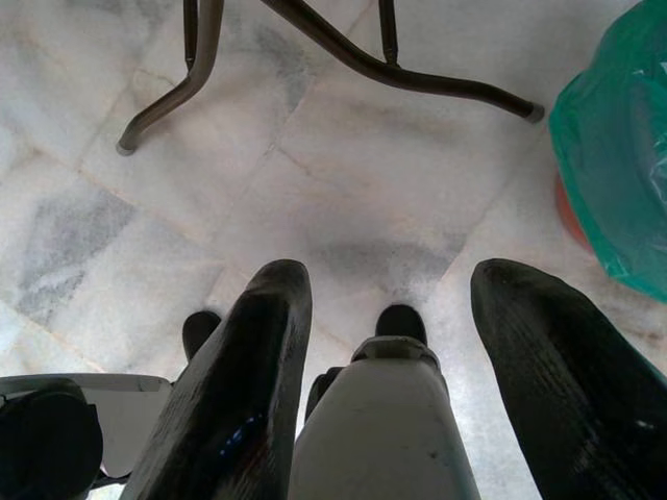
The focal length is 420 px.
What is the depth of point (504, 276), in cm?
8.7
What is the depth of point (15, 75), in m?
0.737
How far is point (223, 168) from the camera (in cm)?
65.4
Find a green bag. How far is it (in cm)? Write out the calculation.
Position in the image: (615, 155)
Endpoints: (608, 29), (608, 273)
Apparent size = 273 - 29 = 244 px
Real size ≈ 21.6 cm
Distance = focal length × real size / apparent size = 420 × 21.6 / 244 = 37.2 cm
